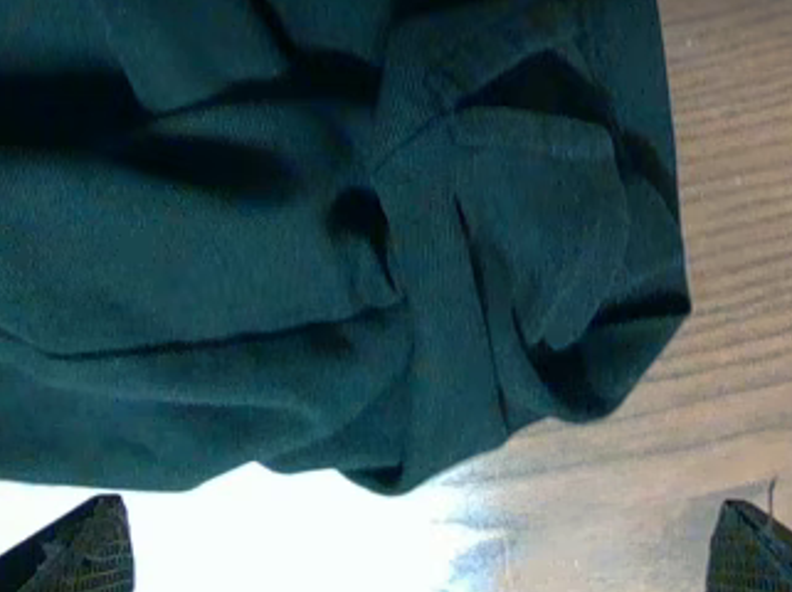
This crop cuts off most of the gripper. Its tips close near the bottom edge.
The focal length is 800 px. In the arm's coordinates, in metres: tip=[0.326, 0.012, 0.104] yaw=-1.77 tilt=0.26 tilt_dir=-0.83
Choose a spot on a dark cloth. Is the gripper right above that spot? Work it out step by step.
Dark cloth: at (159, 154)
Spot straight below the gripper: (364, 349)
Gap right in the image: about -0.042 m
Gap up in the image: about 0.042 m
Image right, in the arm's axes = (cos(yaw), sin(yaw)) = (cos(-1.77), sin(-1.77)) = (-0.198, -0.980)
Image up, in the arm's axes = (-sin(yaw), cos(yaw)) = (0.980, -0.198)
Move = gap right * image right + gap up * image up = -0.042 * (-0.198, -0.980) + 0.042 * (0.980, -0.198) = (0.049, 0.033) m
Target = tip + move = (0.326, 0.012) + (0.049, 0.033) = (0.375, 0.045) m
Length of the move = sqrt(0.049^2 + 0.033^2) = 0.059 m
Lined up (within 0.02 m)? 0.059 >= 0.02, so no
